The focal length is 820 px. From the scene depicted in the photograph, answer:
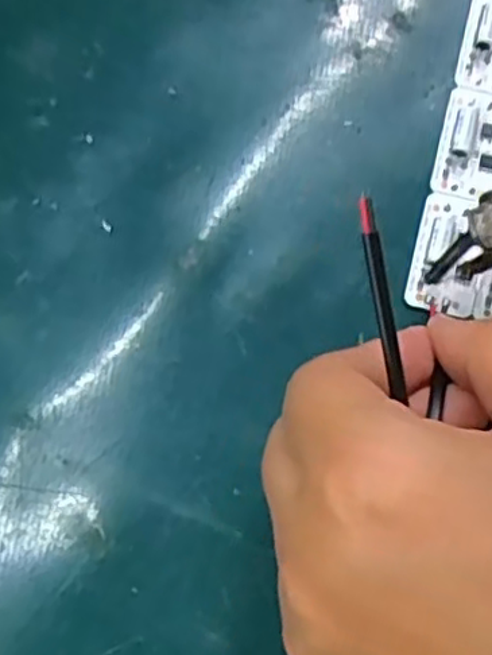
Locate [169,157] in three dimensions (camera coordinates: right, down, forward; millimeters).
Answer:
(-23, -50, 252)

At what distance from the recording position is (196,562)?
222mm

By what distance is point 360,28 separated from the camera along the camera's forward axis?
25.6cm

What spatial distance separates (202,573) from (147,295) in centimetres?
8.0

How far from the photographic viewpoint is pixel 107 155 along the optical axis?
25.3cm

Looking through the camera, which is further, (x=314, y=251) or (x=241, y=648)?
(x=314, y=251)

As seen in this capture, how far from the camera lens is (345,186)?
0.245 meters

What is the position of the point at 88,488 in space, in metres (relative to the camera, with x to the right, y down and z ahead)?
(-0.043, 0.045, 0.226)

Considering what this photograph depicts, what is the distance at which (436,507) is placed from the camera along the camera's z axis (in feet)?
0.481

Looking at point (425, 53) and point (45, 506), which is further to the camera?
point (425, 53)

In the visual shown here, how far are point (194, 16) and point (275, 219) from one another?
70 millimetres

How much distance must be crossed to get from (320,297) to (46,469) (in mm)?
91

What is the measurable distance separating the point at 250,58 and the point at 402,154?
0.055 meters

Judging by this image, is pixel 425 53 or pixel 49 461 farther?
pixel 425 53

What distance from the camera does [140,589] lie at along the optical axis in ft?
0.723

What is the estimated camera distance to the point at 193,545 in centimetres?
22.3

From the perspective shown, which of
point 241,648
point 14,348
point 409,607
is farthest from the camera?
point 14,348

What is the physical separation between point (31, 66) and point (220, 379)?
0.113m

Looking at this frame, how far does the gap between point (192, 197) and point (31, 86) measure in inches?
2.38

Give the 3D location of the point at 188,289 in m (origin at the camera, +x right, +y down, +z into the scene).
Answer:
(-0.016, -0.011, 0.239)

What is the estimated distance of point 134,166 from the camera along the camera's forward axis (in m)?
0.252

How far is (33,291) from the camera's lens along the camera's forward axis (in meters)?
0.243

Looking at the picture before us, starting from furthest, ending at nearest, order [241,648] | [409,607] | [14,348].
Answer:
[14,348]
[241,648]
[409,607]
